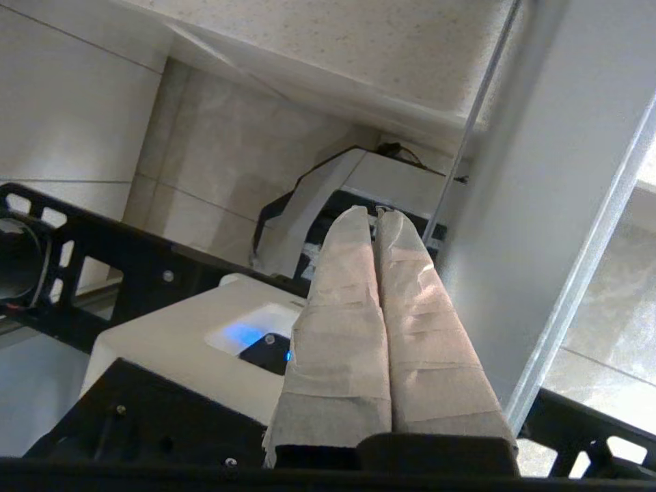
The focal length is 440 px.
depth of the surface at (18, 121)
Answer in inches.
34.5

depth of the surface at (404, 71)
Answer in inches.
14.3

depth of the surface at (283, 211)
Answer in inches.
41.5

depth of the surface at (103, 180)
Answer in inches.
47.6

